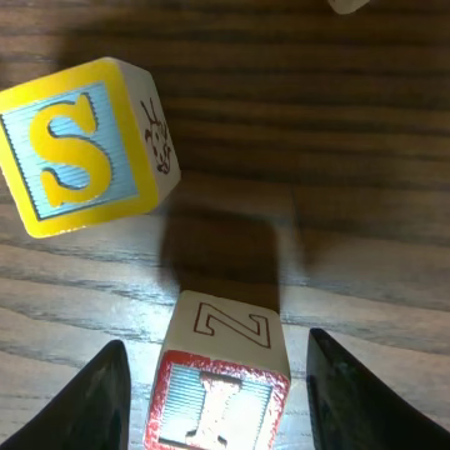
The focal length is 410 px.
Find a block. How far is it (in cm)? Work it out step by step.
Pixel: (75, 124)
Endpoints: (59, 73), (105, 221)
Span in the image = sqrt((105 - 59)**2 + (221 - 73)**2) = 155 px
Real span ~ 2.9 cm
Distance = focal length * real span / span in the image = 410 * 2.9 / 155 = 7.7 cm
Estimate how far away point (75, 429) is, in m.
0.06
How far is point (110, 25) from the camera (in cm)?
10.0
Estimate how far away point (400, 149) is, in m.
0.10
